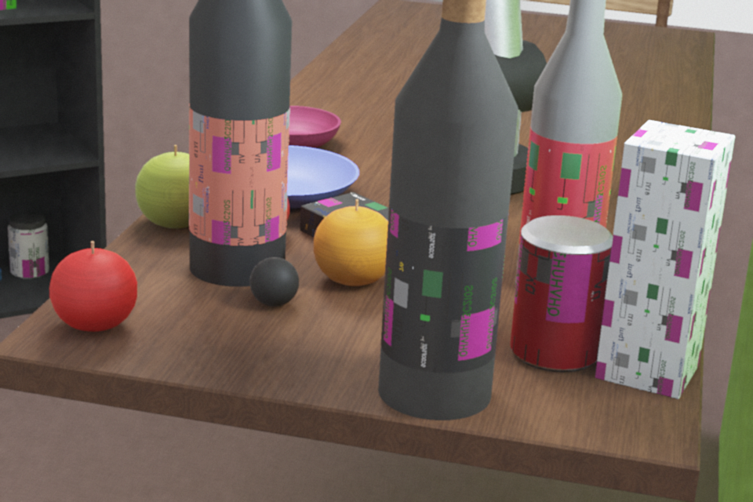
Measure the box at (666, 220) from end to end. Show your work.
Real span ≈ 20.9 cm
Edges: (640, 389), (681, 126)
Span in pixels = √((681 - 640)² + (389 - 126)²) = 266 px
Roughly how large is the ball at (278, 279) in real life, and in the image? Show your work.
Real span ≈ 4.2 cm
Edges: (252, 292), (296, 271)
Span in pixels = √((296 - 252)² + (292 - 271)²) = 49 px
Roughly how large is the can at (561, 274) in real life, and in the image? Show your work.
Real span ≈ 12.7 cm
Edges: (549, 371), (569, 216)
Span in pixels = √((569 - 549)² + (371 - 216)²) = 156 px
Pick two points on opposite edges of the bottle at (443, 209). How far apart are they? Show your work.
Real span ≈ 8.6 cm
Edges: (389, 206), (508, 213)
Span in pixels = √((508 - 389)² + (213 - 206)²) = 119 px
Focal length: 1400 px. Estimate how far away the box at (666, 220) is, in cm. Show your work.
Depth = focal length · real span / span in pixels = 1400 · 20.9 / 266 = 110.0 cm
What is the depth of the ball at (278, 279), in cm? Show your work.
Depth = focal length · real span / span in pixels = 1400 · 4.2 / 49 = 120.0 cm
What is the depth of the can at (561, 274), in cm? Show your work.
Depth = focal length · real span / span in pixels = 1400 · 12.7 / 156 = 114.0 cm
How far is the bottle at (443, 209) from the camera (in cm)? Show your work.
Depth = focal length · real span / span in pixels = 1400 · 8.6 / 119 = 101.2 cm
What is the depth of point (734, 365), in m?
2.392
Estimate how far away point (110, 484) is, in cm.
228.6
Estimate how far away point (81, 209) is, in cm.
296.3
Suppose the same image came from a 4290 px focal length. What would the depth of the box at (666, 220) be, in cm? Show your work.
Depth = focal length · real span / span in pixels = 4290 · 20.9 / 266 = 337.1 cm
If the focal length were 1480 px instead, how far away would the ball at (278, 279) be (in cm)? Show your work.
Depth = focal length · real span / span in pixels = 1480 · 4.2 / 49 = 126.9 cm
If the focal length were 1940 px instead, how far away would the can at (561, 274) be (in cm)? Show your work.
Depth = focal length · real span / span in pixels = 1940 · 12.7 / 156 = 157.9 cm
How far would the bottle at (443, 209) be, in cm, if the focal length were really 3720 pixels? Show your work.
Depth = focal length · real span / span in pixels = 3720 · 8.6 / 119 = 268.8 cm
